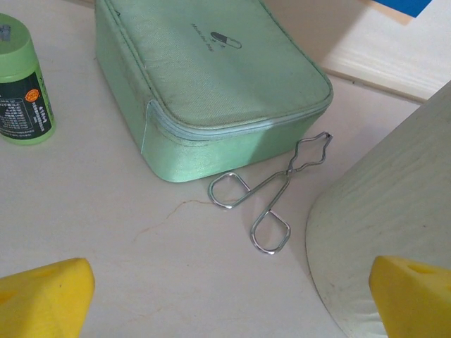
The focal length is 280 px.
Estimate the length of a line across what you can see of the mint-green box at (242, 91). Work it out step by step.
True span ≈ 26.3 cm
Edges: (110, 91), (332, 91)
Span in the image = 332 - 110 = 222 px
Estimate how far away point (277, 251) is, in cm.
29.9
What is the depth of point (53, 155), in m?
0.275
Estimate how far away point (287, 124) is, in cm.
29.7
